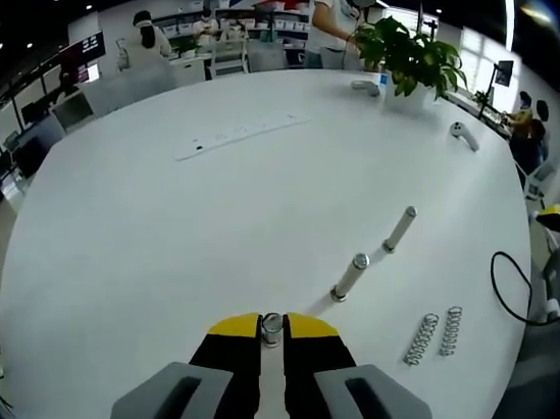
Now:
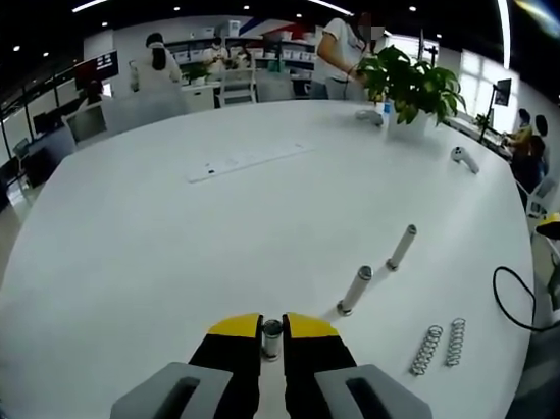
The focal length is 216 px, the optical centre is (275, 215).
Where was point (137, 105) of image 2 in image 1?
[125, 83]
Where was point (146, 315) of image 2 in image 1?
[140, 307]
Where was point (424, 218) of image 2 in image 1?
[421, 196]
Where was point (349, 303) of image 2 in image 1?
[343, 288]
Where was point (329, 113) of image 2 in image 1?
[324, 83]
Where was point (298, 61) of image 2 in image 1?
[291, 31]
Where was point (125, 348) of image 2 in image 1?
[123, 342]
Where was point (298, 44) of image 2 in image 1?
[291, 14]
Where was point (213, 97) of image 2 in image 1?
[204, 69]
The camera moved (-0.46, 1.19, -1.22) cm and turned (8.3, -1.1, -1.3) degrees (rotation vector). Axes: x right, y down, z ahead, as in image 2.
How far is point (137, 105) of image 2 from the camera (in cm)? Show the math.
Match in image 1: (125, 83)
Lens distortion: too large to triangulate
Depth ≈ 76.3 cm
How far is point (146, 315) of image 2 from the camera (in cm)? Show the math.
Match in image 1: (140, 307)
Lens distortion: too large to triangulate
Depth ≈ 16.2 cm
